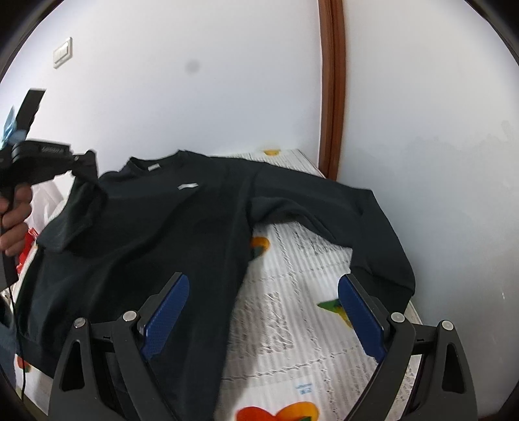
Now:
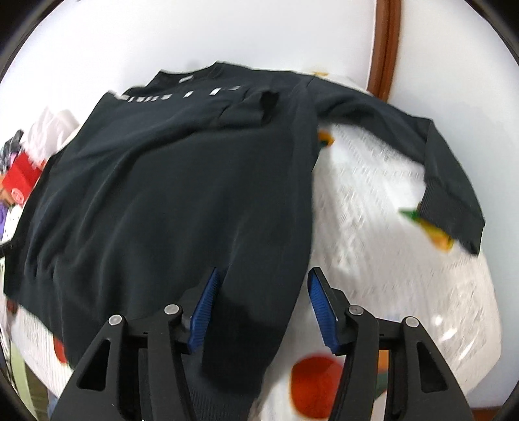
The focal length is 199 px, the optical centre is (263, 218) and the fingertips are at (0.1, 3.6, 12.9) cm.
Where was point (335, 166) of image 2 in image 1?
[266, 273]
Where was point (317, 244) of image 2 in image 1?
[248, 341]
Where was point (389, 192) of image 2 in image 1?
[312, 289]
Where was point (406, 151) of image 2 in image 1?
[335, 241]
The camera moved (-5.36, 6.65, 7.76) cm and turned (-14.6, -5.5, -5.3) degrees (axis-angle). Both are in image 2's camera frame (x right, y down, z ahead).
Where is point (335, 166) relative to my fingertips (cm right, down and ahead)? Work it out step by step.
In image 1: (266, 273)
Lens distortion: too large to triangulate
Depth ≈ 21.2 cm
Right of the camera ≈ 8.2 cm
Down from the camera ≈ -6.0 cm
Offset = (right, down, depth) - fingertips = (8.2, -6.0, 21.2) - (0.1, 3.6, 12.9) = (8.1, -9.6, 8.3) cm
If I closed now, would that point be between the fingertips? no
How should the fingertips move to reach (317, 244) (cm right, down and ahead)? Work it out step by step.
In image 1: (248, 341)
Lens distortion: too large to triangulate
Depth ≈ 15.7 cm
Right of the camera = (x - centre x) * depth / focal length = (317 - 263) * 15.7 / 199 = 4.3 cm
Down from the camera = (y - centre y) * depth / focal length = (244 - 218) * 15.7 / 199 = 2.1 cm
Offset = (right, down, depth) - fingertips = (4.3, 2.1, 15.7) - (0.1, 3.6, 12.9) = (4.2, -1.5, 2.8) cm
If I closed now, would that point be between the fingertips? no
